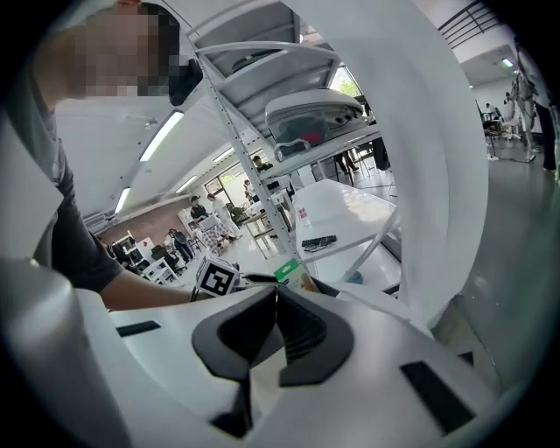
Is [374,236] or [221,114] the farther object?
[374,236]

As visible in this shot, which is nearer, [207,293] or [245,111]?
[207,293]

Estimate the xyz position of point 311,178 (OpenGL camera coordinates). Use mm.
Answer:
(888, 1256, -3640)

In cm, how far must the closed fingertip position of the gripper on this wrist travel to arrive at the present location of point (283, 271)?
23.2

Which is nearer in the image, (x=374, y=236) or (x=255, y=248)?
(x=374, y=236)

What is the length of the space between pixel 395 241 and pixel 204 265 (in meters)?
1.099

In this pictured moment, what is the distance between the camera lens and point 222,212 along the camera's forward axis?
353.5cm

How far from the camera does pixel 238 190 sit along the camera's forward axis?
4226 millimetres

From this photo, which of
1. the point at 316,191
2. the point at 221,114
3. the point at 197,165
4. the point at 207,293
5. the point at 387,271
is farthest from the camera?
the point at 197,165

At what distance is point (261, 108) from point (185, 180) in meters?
4.732

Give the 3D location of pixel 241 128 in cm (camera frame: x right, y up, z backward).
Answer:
(-101.2, 245.7, -294.2)

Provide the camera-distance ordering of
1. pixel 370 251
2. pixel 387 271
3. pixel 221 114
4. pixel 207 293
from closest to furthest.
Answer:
pixel 207 293 < pixel 221 114 < pixel 370 251 < pixel 387 271

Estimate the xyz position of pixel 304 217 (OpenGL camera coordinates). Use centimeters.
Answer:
(15.6, 3.4, -85.1)

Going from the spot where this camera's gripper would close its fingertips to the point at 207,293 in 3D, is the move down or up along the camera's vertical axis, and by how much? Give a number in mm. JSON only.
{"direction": "down", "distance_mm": 86}

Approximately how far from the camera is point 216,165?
408.9 centimetres

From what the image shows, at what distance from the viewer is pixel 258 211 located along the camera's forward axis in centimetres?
237.2

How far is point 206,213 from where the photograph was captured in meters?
3.373

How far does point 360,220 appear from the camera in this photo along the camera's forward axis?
643mm

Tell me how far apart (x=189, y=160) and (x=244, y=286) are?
4337 millimetres

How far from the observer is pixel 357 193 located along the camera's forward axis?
972 mm

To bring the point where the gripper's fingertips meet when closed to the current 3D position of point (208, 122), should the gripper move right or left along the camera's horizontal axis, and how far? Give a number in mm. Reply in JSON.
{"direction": "left", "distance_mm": 1529}

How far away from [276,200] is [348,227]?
170.4 cm

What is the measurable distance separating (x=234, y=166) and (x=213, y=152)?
2.561 feet

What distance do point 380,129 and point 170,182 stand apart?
17.204ft

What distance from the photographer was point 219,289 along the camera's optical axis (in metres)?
0.222

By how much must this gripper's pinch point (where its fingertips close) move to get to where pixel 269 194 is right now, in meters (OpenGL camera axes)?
(-0.033, 0.156, -0.371)

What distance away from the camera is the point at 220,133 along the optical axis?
286.5cm
